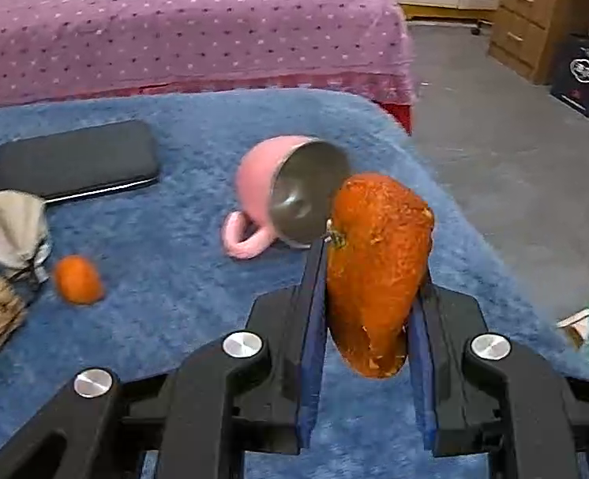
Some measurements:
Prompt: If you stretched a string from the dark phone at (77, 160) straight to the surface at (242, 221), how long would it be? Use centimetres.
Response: Roughly 15.9 cm.

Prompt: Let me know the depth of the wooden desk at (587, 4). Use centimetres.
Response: The wooden desk at (587, 4) sits about 167.9 cm away.

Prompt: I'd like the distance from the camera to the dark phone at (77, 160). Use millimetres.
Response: It's about 393 mm away.

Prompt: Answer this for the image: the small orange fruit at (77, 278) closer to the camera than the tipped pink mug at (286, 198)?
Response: yep

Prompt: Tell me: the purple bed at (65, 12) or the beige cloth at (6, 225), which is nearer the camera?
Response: That would be the beige cloth.

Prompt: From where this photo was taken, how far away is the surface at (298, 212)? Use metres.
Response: Around 0.363 m.

